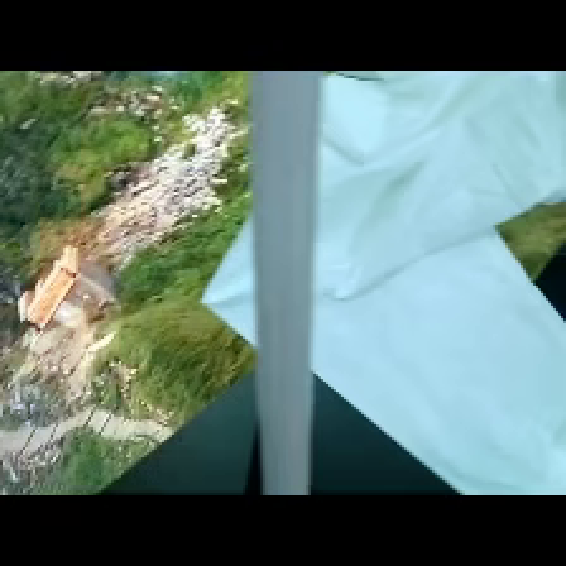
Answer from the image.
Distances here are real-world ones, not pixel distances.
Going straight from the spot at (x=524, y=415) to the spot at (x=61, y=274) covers 0.307 m.
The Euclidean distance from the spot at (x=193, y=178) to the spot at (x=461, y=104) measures 0.161 m.
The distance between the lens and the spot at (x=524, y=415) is 0.389 m.
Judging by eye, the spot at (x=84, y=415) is 0.392 m from the camera.
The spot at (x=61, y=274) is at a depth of 0.379 m.
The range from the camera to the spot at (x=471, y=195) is 0.359 m.
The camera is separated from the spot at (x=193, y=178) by 0.368 m.
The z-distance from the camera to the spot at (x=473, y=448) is 0.392 m.
